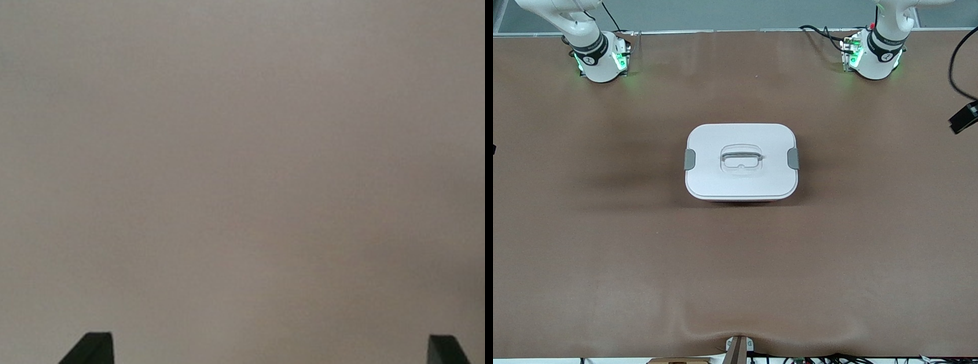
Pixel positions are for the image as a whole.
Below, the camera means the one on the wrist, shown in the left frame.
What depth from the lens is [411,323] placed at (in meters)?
0.629

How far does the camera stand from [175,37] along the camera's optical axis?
630 mm

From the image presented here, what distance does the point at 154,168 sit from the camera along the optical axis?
2.208 feet

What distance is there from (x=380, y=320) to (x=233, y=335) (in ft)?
0.626

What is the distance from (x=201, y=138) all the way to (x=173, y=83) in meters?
0.073

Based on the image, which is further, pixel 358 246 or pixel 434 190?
pixel 358 246

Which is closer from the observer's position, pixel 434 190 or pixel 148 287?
pixel 434 190

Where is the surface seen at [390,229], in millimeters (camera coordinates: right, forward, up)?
(174, 611, -56)

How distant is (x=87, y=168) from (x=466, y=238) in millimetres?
471

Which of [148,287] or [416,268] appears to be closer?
[416,268]

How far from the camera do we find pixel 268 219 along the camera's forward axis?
2.127 feet

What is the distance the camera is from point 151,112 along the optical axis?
2.159 ft

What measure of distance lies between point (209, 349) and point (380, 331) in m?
0.223

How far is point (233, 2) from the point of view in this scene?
23.75 inches

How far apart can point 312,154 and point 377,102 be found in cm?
9.6

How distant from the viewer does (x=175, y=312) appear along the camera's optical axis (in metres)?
0.710

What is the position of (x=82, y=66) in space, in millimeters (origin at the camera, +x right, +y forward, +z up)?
(-194, 669, 141)

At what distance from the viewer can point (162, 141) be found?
662 mm

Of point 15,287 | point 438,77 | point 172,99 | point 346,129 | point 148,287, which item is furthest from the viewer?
point 15,287

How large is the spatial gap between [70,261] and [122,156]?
0.546 ft

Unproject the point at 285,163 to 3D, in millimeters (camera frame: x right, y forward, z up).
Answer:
(51, 628, 23)

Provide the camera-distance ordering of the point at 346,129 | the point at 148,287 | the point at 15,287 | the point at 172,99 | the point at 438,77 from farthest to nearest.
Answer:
1. the point at 15,287
2. the point at 148,287
3. the point at 172,99
4. the point at 346,129
5. the point at 438,77

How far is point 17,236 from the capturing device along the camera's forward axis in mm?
747
